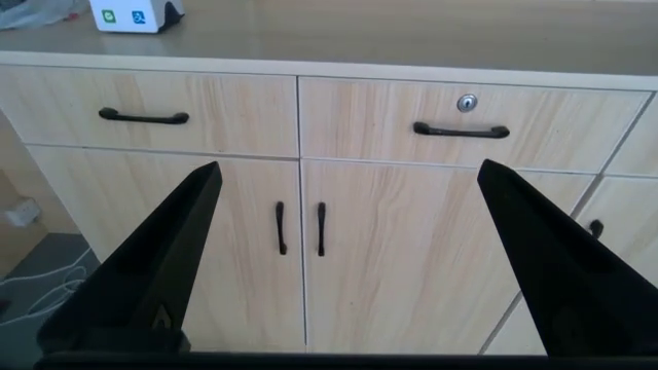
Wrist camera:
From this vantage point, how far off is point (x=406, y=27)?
About 555 mm
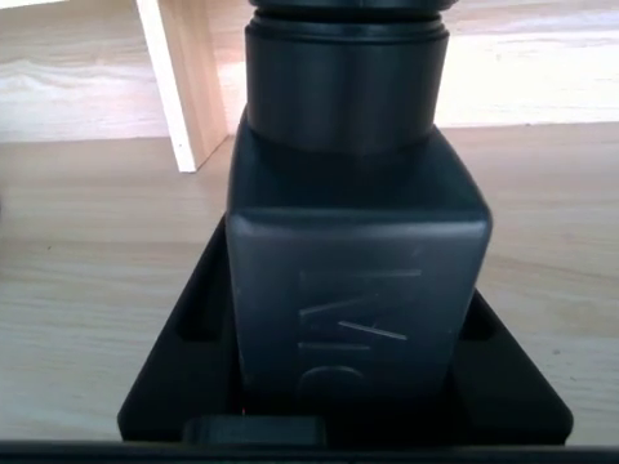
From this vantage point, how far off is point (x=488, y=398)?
About 71 mm
